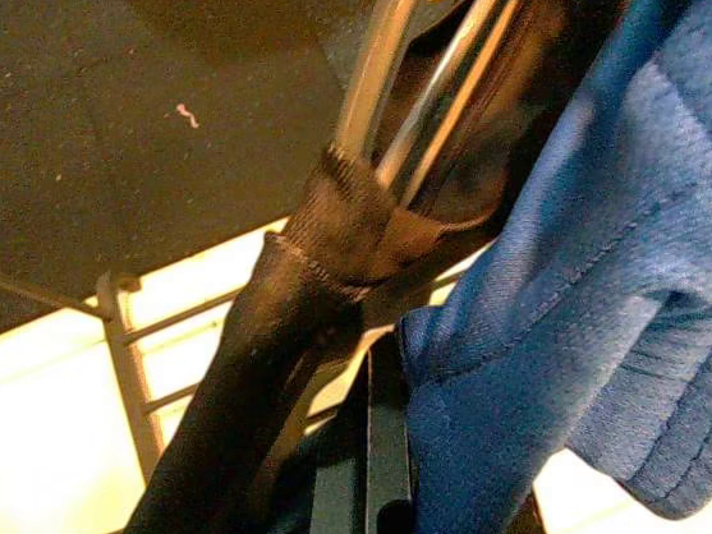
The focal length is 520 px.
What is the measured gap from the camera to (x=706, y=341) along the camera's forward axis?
7.3 cm

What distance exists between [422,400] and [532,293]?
22mm

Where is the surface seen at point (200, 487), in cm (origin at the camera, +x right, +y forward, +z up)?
(-2.7, 8.9, -3.8)

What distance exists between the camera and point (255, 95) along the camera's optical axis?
2.784ft

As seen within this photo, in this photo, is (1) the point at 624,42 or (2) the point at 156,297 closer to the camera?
(1) the point at 624,42

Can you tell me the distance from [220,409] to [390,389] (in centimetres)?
2.8

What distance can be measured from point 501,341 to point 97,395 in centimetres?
85.6

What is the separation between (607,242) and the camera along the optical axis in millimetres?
60

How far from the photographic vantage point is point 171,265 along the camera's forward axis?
2.639ft

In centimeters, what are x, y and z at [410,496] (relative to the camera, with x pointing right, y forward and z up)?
(0.7, 6.7, -3.0)

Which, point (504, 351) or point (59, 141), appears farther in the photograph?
point (59, 141)

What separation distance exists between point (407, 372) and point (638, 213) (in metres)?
0.044

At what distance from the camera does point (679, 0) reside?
0.062m

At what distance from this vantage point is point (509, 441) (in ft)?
0.200

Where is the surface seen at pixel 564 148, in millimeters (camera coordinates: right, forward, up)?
(30, 74, 17)

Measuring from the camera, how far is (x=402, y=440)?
0.246ft

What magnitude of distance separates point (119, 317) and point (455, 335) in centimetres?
81.9

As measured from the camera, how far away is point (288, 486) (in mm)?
96

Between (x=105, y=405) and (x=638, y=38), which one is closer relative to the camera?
(x=638, y=38)

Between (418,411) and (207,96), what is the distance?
88.3 centimetres

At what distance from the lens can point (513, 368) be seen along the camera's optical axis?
2.50 inches
